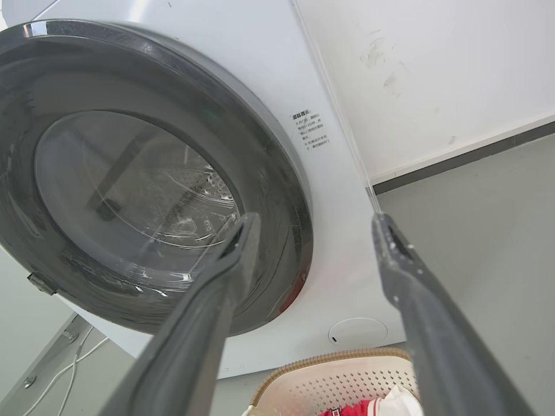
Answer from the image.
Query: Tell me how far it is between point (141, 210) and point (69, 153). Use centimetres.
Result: approx. 13.2 centimetres
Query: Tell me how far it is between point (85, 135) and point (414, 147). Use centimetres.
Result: approx. 91.3 centimetres
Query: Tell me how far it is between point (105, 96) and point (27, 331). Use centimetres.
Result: approx. 147.3 centimetres
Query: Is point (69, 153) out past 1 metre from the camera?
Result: nope
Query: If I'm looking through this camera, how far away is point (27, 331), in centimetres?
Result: approx. 130.7 centimetres
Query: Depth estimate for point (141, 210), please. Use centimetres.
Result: approx. 51.3 centimetres
